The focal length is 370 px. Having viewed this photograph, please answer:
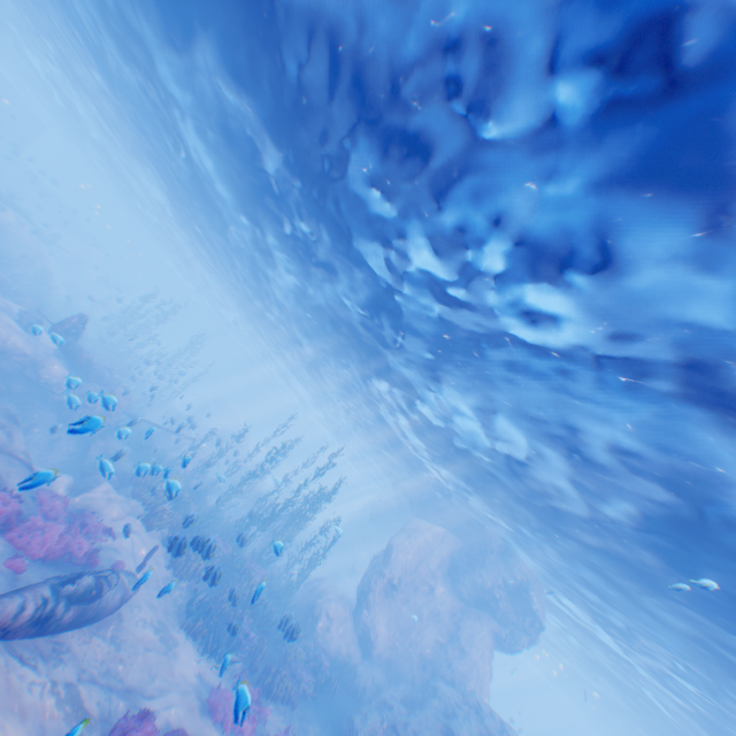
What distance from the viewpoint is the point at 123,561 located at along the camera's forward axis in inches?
480

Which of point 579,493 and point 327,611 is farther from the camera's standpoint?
point 327,611

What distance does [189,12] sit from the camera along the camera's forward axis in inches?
433

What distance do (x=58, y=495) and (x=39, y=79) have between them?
47714mm

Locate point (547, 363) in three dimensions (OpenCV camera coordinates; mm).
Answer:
(4734, -106, 9680)

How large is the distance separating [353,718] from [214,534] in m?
10.4

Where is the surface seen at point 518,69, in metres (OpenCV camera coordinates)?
(2.33, -4.64, 5.72)

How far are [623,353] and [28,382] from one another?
25386 millimetres

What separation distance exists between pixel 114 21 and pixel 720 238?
22.3 meters

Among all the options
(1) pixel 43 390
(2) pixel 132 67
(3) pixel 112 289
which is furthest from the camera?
(3) pixel 112 289

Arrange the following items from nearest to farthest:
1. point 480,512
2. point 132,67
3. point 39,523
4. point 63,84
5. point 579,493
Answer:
point 39,523, point 579,493, point 132,67, point 480,512, point 63,84

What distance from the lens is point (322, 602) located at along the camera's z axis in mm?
19891

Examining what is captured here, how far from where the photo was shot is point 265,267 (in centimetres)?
2275

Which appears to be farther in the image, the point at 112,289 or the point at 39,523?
the point at 112,289

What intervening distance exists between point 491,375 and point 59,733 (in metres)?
12.4

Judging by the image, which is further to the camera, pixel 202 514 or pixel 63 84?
pixel 63 84

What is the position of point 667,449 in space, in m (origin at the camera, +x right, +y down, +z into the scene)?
(7.00, 1.90, 8.60)

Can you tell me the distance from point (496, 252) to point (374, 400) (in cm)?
1709

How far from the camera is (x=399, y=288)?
1265 cm

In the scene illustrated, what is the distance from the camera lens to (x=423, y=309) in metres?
12.4

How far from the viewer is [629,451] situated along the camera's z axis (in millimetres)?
9602

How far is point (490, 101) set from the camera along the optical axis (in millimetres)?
6344

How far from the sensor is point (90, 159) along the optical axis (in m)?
48.7
